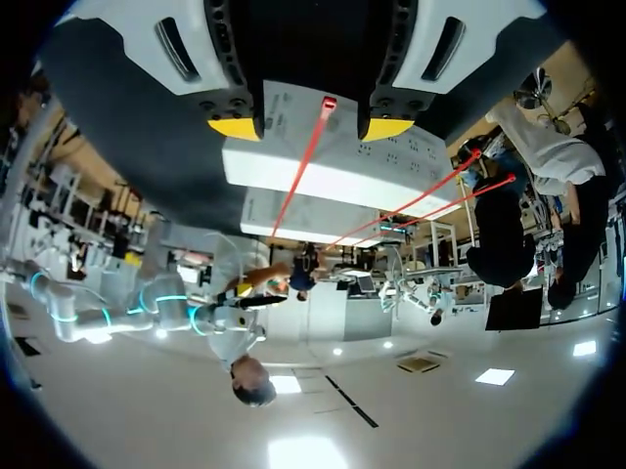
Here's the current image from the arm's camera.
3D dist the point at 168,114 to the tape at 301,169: 0.24 meters.
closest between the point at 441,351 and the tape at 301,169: The tape at 301,169.
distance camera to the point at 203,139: 0.29 meters.
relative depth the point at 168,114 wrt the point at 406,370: -2.65 meters.
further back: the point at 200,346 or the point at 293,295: The point at 293,295.
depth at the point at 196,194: 0.50 meters.
